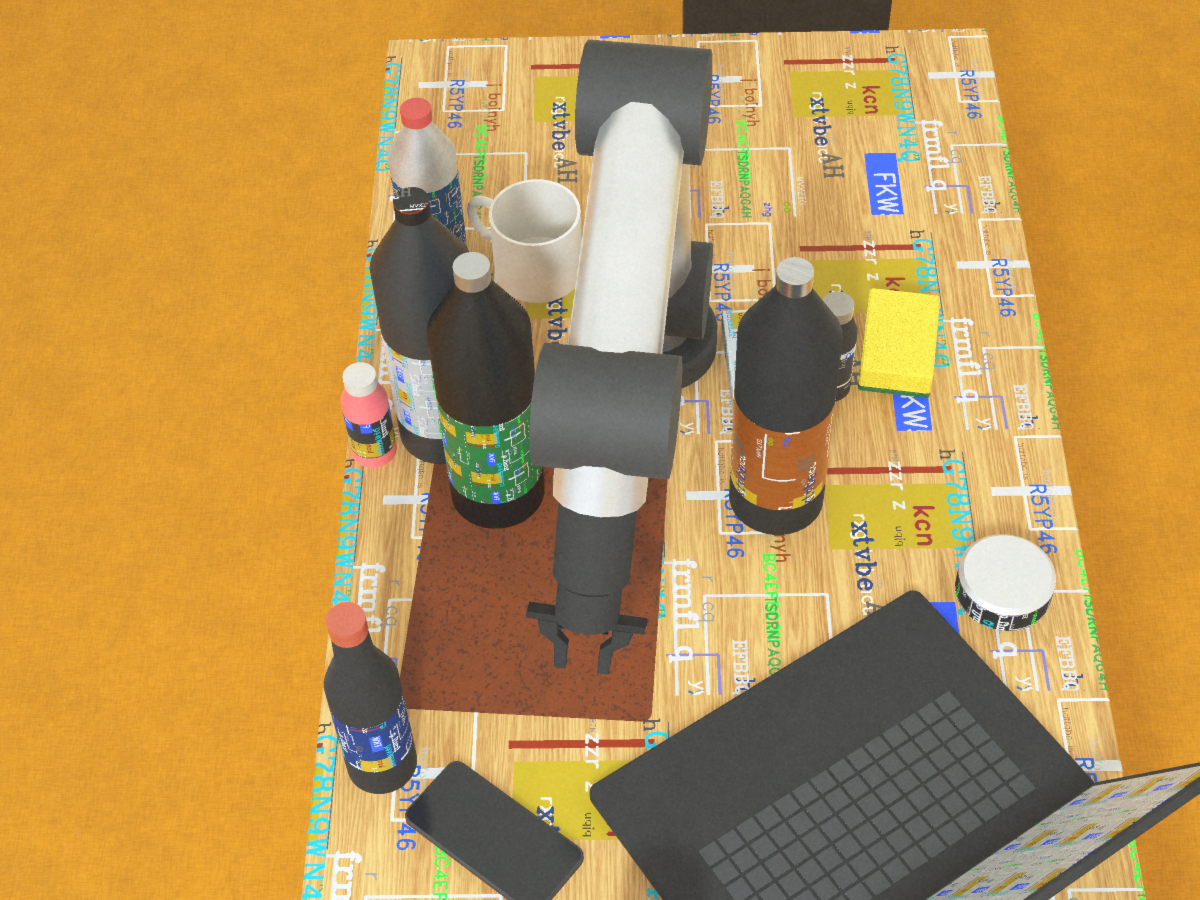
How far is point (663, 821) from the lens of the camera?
1548 millimetres

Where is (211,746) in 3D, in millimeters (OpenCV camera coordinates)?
(-488, 372, 2364)

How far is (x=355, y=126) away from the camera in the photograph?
3.03 metres

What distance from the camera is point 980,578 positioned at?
1.65 meters

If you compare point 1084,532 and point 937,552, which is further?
point 1084,532

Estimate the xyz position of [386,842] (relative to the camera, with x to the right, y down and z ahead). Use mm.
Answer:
(-176, 324, 1556)

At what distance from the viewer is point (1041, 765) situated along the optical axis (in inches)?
61.78

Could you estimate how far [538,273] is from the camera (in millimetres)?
1871

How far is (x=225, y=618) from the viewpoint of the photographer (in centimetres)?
247.7

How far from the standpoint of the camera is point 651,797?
1.56 m

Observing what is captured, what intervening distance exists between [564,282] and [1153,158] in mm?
1408

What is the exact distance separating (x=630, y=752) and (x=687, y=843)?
0.10 meters

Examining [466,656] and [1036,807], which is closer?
[1036,807]

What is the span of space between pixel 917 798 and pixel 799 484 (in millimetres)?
295

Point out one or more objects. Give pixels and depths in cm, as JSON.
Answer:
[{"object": "sponge", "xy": [899, 343], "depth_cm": 181.9}, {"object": "phone", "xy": [493, 835], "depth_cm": 154.8}]

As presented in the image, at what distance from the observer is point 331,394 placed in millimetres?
2699

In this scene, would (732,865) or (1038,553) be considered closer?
(732,865)

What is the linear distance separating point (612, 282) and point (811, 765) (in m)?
0.46
